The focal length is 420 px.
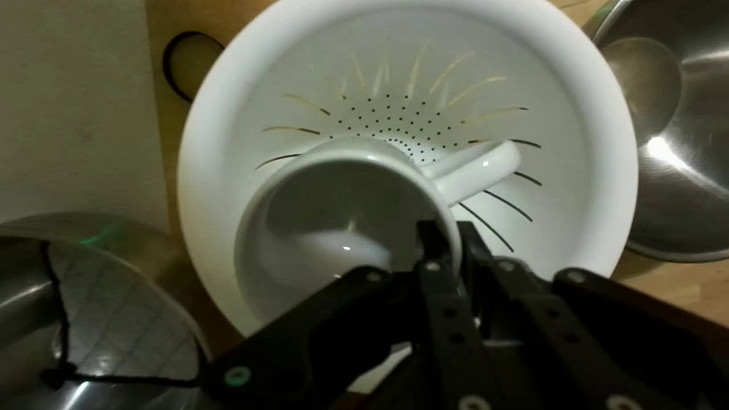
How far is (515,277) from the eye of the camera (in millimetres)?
122

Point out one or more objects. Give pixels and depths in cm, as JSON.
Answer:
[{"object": "cup", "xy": [342, 225], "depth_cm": 20.2}]

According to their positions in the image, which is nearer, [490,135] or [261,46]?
[261,46]

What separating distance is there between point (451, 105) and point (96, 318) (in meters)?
0.380

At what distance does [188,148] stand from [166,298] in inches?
4.57

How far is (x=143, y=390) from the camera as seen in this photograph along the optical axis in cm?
40.4

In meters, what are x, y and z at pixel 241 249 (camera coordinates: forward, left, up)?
(0.159, 0.048, -0.016)

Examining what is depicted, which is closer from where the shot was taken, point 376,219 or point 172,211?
point 376,219

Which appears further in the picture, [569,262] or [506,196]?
[506,196]

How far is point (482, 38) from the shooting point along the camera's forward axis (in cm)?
24.2

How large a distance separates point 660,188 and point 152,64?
1.464 feet

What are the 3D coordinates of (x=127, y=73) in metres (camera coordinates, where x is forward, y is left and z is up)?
(0.362, 0.208, 0.116)

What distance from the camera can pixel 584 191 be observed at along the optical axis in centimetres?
26.6

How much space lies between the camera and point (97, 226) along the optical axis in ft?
1.023

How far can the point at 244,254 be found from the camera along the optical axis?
0.531 ft

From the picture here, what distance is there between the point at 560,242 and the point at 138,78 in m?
0.369

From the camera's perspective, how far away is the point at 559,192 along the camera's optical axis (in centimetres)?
29.3

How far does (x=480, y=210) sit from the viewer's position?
369mm
